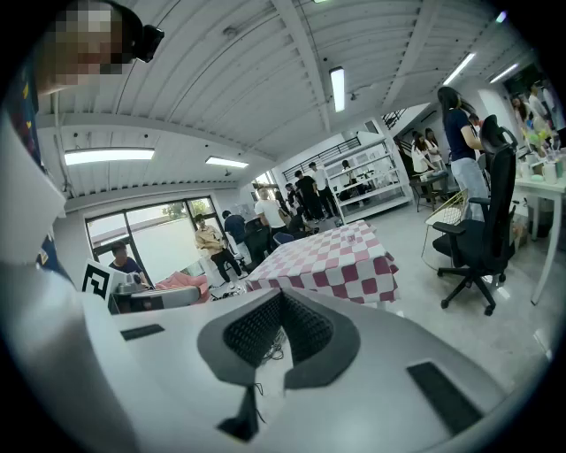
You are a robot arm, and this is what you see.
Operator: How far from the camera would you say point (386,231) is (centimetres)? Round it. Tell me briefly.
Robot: Seen from the camera, point (386,231) lies at a depth of 216 cm.
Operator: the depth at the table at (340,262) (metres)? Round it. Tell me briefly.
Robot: The table at (340,262) is at a depth of 0.56 m.
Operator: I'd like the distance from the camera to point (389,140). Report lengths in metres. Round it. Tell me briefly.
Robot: The camera sees point (389,140) at a depth of 2.63 m.
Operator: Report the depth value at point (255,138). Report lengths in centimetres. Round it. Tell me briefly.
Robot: From where the picture was taken, point (255,138) is about 272 cm away.
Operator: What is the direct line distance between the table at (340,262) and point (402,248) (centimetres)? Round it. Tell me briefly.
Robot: Point (402,248) lies at a distance from the table at (340,262) of about 169 cm.
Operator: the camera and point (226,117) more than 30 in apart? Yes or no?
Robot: Yes
